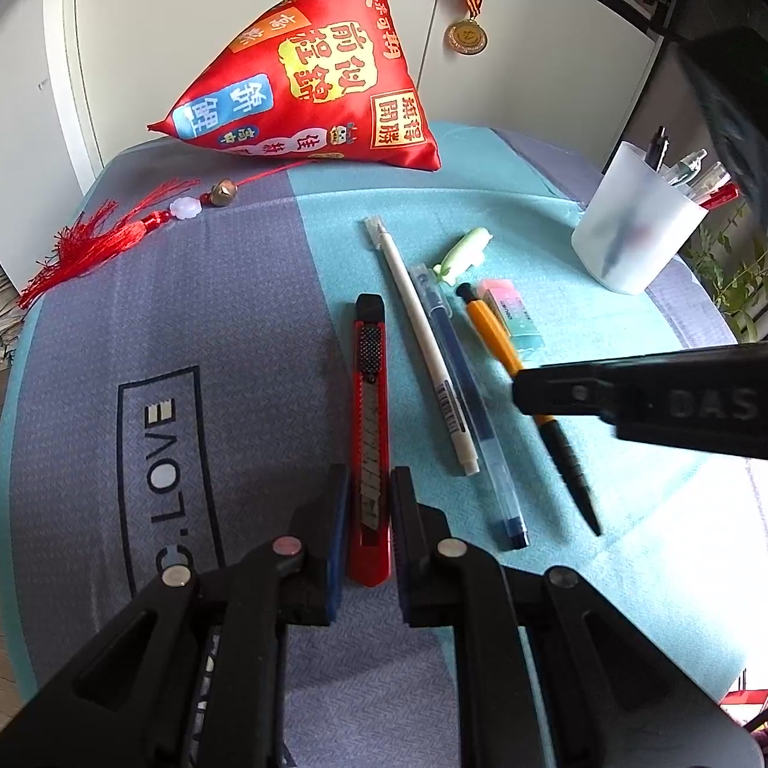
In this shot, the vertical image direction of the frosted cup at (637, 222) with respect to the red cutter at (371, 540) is up.
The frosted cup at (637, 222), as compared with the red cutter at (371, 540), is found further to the right in the image.
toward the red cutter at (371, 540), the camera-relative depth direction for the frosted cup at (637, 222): closer
